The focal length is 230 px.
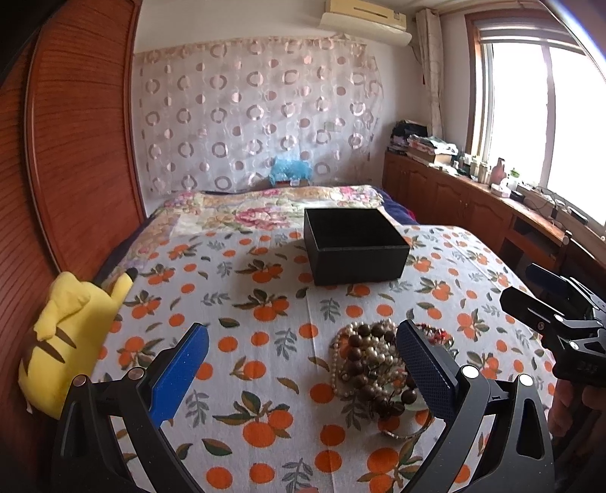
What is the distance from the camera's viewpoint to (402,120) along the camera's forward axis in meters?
1.887

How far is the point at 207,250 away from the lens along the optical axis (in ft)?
1.213

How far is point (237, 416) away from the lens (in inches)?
6.35

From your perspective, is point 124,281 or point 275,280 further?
point 124,281

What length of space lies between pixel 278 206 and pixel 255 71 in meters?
1.349

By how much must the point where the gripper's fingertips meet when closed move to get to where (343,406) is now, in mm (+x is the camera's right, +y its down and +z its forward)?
(36, 95, 43)

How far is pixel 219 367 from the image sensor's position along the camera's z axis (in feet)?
0.659

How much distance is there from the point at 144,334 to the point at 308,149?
212.7 cm

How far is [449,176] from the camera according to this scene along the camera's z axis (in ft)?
4.512

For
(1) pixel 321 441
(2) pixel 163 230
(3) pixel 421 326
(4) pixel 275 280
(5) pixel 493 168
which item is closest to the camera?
(1) pixel 321 441

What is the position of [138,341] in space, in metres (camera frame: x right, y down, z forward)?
(-0.193, 0.097, 0.210)

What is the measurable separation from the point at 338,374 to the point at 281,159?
2.117 meters

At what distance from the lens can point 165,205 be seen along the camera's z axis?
1.210m

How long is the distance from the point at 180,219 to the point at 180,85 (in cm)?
141.0

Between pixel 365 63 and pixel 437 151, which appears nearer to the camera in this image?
pixel 437 151

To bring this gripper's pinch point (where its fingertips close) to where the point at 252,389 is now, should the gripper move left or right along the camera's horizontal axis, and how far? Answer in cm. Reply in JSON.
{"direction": "left", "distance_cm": 4.6}

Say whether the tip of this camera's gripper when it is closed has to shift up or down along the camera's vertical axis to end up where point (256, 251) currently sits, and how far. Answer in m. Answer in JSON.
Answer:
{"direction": "up", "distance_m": 0.046}

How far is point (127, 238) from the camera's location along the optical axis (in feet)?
2.822

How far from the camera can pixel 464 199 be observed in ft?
4.164

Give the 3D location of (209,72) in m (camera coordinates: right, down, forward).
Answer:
(-0.805, -1.595, 1.411)

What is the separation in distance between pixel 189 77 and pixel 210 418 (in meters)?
2.285

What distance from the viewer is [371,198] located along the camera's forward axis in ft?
4.714

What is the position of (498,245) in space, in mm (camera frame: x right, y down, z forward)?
(1178, -78, 1034)

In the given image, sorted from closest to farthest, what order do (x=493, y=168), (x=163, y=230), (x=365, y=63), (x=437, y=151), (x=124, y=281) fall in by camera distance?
(x=124, y=281) → (x=163, y=230) → (x=493, y=168) → (x=437, y=151) → (x=365, y=63)

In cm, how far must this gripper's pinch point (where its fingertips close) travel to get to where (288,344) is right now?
11.4

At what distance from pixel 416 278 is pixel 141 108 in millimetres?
2396

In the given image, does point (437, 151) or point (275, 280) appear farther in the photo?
point (437, 151)
